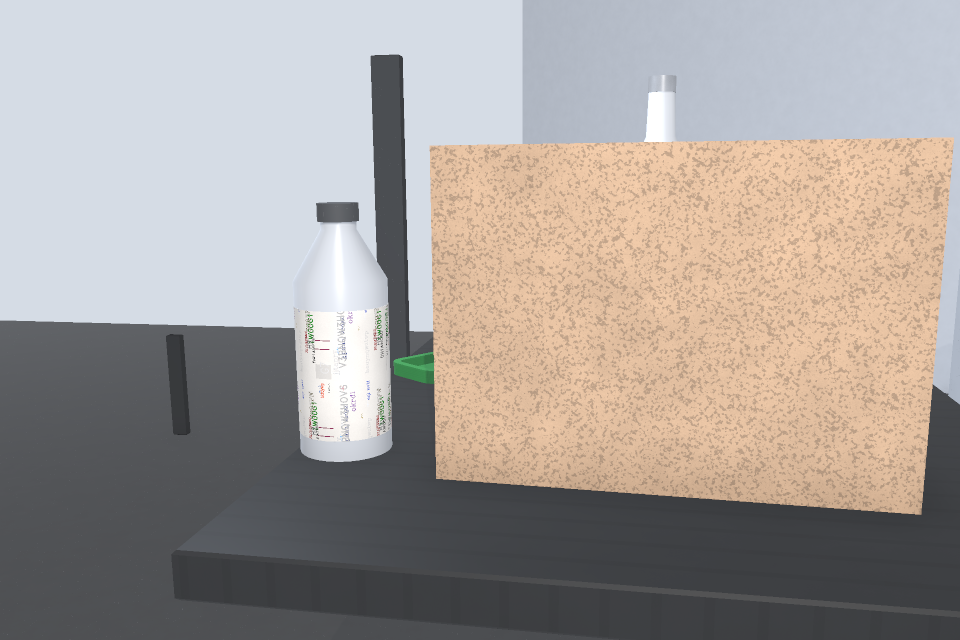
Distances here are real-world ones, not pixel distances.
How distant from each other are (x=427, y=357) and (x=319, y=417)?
296mm

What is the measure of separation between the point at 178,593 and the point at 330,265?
23.2 centimetres

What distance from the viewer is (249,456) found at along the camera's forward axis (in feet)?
10.355

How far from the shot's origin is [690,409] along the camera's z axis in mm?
527

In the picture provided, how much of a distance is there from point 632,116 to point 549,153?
5.061 m

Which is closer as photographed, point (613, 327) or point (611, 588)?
point (611, 588)

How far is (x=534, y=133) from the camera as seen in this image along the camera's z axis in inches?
242.70

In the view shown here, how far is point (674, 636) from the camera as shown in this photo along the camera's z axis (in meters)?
0.423

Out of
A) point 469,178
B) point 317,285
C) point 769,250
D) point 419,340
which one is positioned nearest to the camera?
point 769,250

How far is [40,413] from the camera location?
3.741m

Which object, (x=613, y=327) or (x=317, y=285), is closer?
(x=613, y=327)

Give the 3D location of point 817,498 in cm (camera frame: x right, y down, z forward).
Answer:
(20.6, 10.9, 51.9)

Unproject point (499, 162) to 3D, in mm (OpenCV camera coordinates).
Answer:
(12, -97, 526)

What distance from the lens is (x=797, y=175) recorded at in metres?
0.489

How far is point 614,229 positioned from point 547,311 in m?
0.066

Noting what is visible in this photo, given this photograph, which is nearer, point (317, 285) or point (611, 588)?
point (611, 588)

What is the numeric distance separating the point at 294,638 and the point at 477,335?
1.612m

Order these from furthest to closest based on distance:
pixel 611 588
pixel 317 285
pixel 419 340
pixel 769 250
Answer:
pixel 419 340
pixel 317 285
pixel 769 250
pixel 611 588

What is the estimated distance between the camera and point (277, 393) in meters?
4.036

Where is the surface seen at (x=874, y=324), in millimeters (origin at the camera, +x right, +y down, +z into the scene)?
(229, 3, 494)

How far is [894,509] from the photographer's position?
510 mm

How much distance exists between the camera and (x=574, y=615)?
0.431 meters

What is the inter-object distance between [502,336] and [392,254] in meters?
3.672
